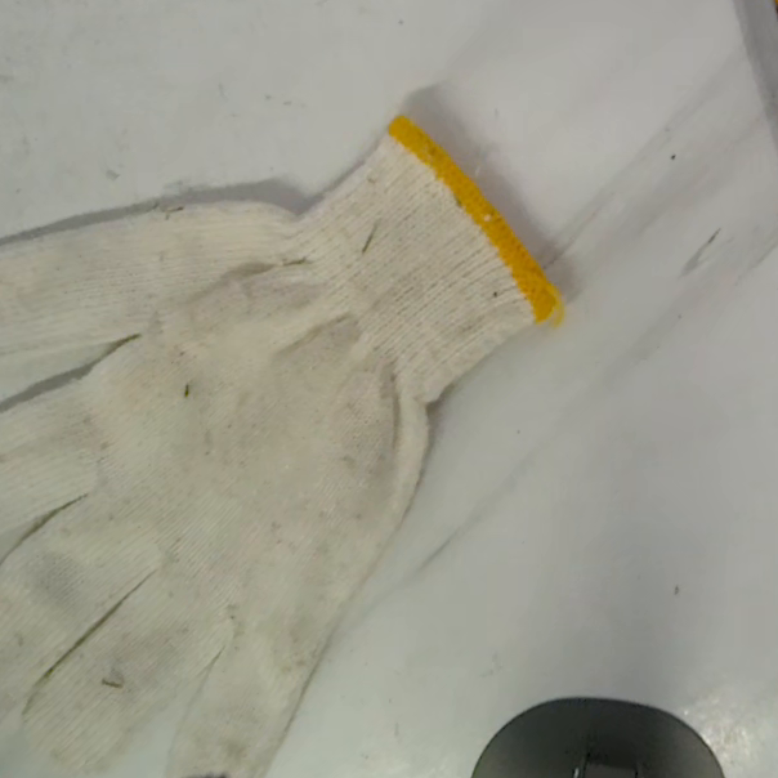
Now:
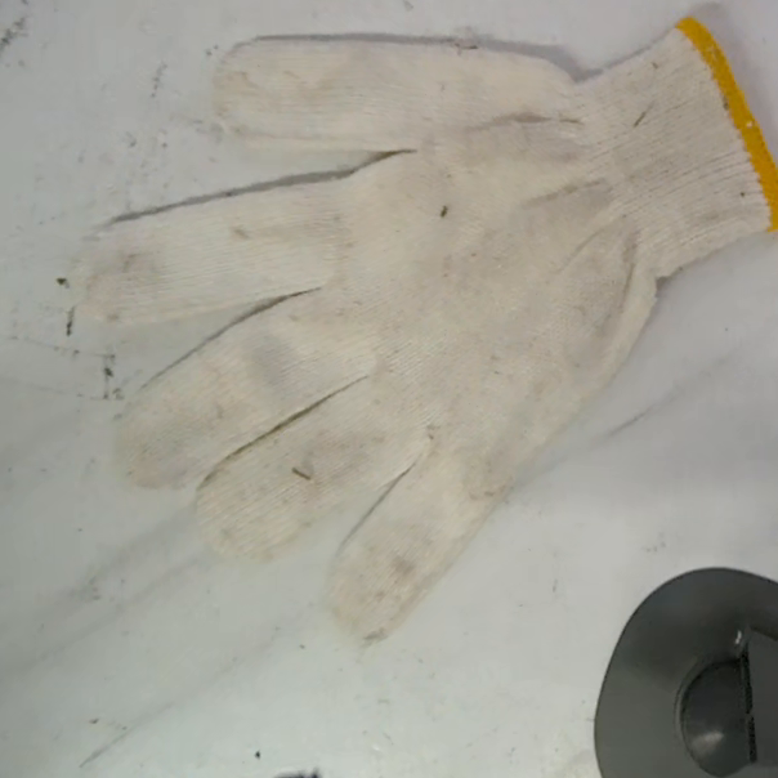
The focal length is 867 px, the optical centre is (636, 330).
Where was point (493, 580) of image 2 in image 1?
[332, 739]
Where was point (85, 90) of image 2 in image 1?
out of view
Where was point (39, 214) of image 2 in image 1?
out of view
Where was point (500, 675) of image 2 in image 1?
out of view
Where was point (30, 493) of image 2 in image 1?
out of view
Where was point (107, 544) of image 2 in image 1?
out of view
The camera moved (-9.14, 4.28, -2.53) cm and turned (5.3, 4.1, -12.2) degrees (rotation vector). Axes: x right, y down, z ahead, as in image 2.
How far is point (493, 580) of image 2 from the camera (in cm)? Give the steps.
In image 1: (332, 739)
Lens distortion: small, but non-square pixels can throw off triangulation
Depth by eye ≈ 27.1 cm
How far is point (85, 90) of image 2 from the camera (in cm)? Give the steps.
In image 1: out of view, so can't triangulate
Depth by eye ≈ 26.7 cm
